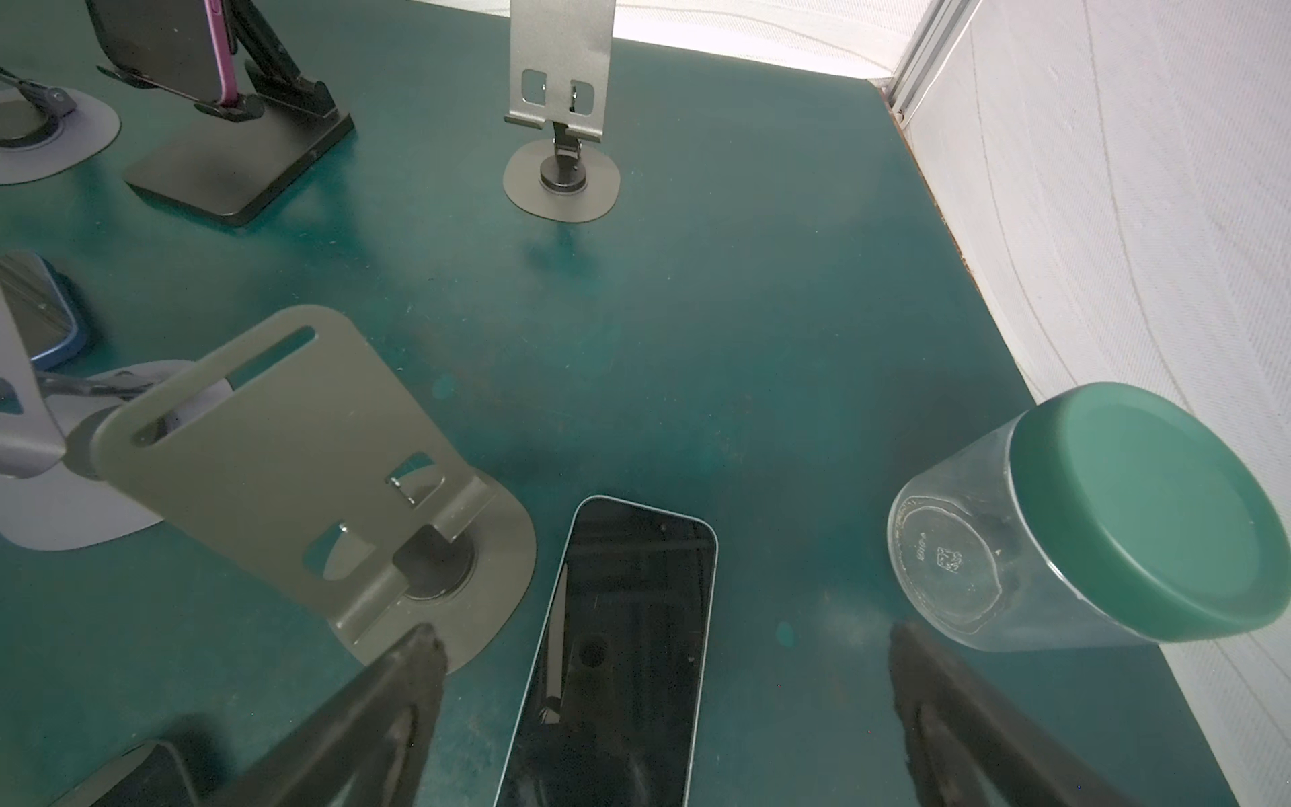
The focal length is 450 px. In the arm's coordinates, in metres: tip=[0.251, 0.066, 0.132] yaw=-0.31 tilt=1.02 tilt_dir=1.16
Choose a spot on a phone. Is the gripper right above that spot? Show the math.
Phone: at (602, 741)
Spot straight below the gripper: (616, 668)
Error right in the image ≈ -0.005 m
Error up in the image ≈ -0.024 m
Image right, in the arm's axes = (cos(yaw), sin(yaw)) = (cos(-0.31), sin(-0.31)) = (0.952, -0.305)
Image up, in the arm's axes = (-sin(yaw), cos(yaw)) = (0.305, 0.952)
Move = error right * image right + error up * image up = -0.005 * (0.952, -0.305) + (-0.024) * (0.305, 0.952) = (-0.012, -0.021) m
New position = tip + move = (0.251, 0.066) + (-0.012, -0.021) = (0.239, 0.045) m
Length of the move = sqrt((-0.012)^2 + (-0.021)^2) = 0.024 m
Lined up (within 0.02 m)? 0.024 >= 0.02, so no
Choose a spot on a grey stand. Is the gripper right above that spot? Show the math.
Grey stand: at (280, 475)
Spot straight below the gripper: (616, 668)
Error right in the image ≈ -0.100 m
Error up in the image ≈ 0.040 m
Image right, in the arm's axes = (cos(yaw), sin(yaw)) = (cos(-0.31), sin(-0.31)) = (0.952, -0.305)
Image up, in the arm's axes = (-sin(yaw), cos(yaw)) = (0.305, 0.952)
Move = error right * image right + error up * image up = -0.100 * (0.952, -0.305) + 0.040 * (0.305, 0.952) = (-0.083, 0.069) m
New position = tip + move = (0.251, 0.066) + (-0.083, 0.069) = (0.168, 0.135) m
Length of the move = sqrt((-0.083)^2 + 0.069^2) = 0.108 m
Lined up (within 0.02 m)? 0.108 >= 0.02, so no
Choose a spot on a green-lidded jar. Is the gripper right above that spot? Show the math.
Green-lidded jar: at (1096, 528)
Spot straight below the gripper: (616, 668)
Error right in the image ≈ 0.142 m
Error up in the image ≈ 0.033 m
Image right, in the arm's axes = (cos(yaw), sin(yaw)) = (cos(-0.31), sin(-0.31)) = (0.952, -0.305)
Image up, in the arm's axes = (-sin(yaw), cos(yaw)) = (0.305, 0.952)
Move = error right * image right + error up * image up = 0.142 * (0.952, -0.305) + 0.033 * (0.305, 0.952) = (0.145, -0.012) m
New position = tip + move = (0.251, 0.066) + (0.145, -0.012) = (0.396, 0.054) m
Length of the move = sqrt(0.145^2 + (-0.012)^2) = 0.145 m
Lined up (within 0.02 m)? 0.145 >= 0.02, so no
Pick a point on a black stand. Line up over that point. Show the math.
Black stand: at (226, 166)
Spot straight below the gripper: (616, 668)
Error right in the image ≈ -0.254 m
Error up in the image ≈ 0.252 m
Image right, in the arm's axes = (cos(yaw), sin(yaw)) = (cos(-0.31), sin(-0.31)) = (0.952, -0.305)
Image up, in the arm's axes = (-sin(yaw), cos(yaw)) = (0.305, 0.952)
Move = error right * image right + error up * image up = -0.254 * (0.952, -0.305) + 0.252 * (0.305, 0.952) = (-0.165, 0.317) m
New position = tip + move = (0.251, 0.066) + (-0.165, 0.317) = (0.086, 0.383) m
Length of the move = sqrt((-0.165)^2 + 0.317^2) = 0.357 m
Lined up already (within 0.02 m)? 0.357 >= 0.02, so no
